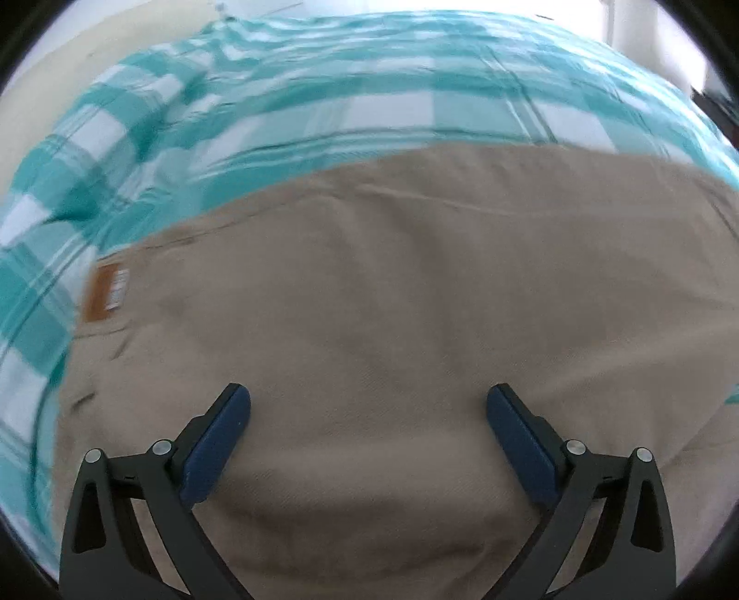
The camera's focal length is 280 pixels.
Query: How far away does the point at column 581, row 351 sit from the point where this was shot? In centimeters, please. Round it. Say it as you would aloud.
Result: Nine centimetres
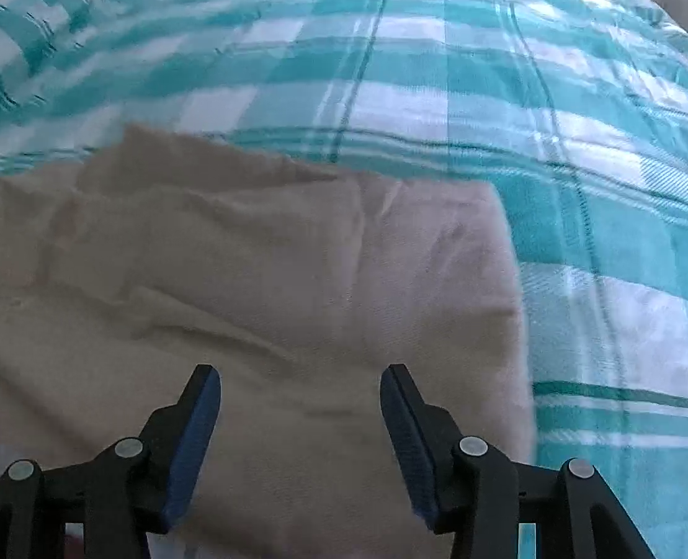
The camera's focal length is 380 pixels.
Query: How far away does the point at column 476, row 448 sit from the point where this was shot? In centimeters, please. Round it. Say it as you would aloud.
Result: Eight centimetres
